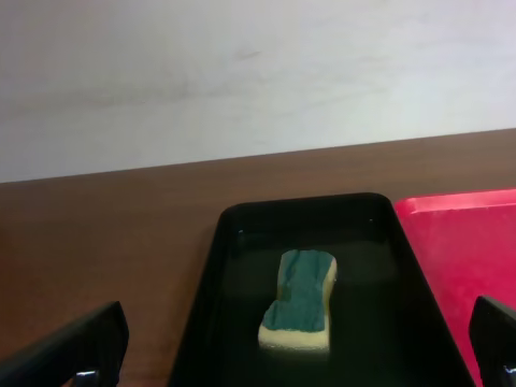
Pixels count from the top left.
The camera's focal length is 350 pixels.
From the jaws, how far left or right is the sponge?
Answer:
left: 3 mm
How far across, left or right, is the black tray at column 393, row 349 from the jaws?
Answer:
right: 72 mm
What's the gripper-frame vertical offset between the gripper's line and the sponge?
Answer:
down: 130 mm
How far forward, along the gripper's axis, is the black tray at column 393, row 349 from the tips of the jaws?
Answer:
115 mm
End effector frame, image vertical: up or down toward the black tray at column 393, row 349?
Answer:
down
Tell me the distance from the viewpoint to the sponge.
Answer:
263 mm
